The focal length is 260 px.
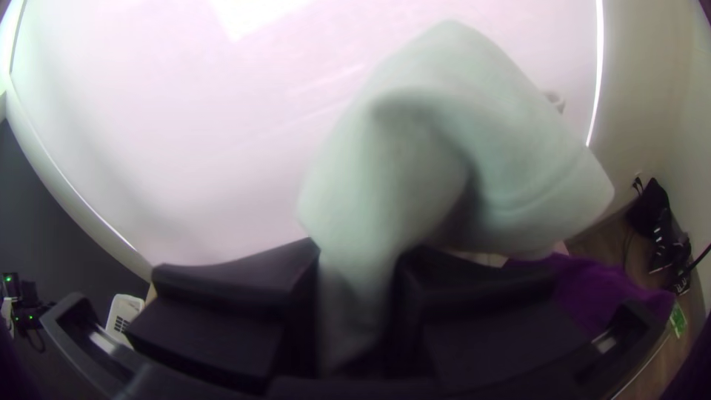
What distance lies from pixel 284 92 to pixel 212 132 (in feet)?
0.66

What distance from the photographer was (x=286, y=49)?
0.39 meters

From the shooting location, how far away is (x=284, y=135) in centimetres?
51.4

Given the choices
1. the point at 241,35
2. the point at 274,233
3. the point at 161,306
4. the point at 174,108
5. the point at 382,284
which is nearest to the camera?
the point at 161,306

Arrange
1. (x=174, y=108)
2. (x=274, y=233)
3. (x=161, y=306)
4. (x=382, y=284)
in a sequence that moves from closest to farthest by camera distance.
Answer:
(x=161, y=306), (x=382, y=284), (x=174, y=108), (x=274, y=233)

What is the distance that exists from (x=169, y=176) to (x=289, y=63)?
19.08 inches

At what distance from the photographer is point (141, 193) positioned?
62.3cm

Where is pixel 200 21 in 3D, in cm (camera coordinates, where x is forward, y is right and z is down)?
(33.3, -27.7, -26.4)

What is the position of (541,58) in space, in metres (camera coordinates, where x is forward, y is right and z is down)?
(0.380, 0.378, -0.228)

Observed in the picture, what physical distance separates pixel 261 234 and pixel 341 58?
1.835ft

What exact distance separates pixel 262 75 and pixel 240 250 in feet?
2.00

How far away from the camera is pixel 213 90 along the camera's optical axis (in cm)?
42.8

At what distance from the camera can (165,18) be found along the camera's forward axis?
0.31 metres

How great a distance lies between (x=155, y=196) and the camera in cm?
62.9

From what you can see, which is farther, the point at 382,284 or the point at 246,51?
the point at 246,51

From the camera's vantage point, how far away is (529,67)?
0.40 m

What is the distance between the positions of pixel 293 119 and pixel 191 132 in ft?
0.83

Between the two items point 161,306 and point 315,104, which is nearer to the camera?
point 161,306

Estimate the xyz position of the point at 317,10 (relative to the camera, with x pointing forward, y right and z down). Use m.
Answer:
(0.350, -0.063, -0.257)

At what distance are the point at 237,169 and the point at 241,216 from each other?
17.8 centimetres

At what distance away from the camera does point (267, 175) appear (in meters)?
0.58

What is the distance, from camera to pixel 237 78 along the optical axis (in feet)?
1.38
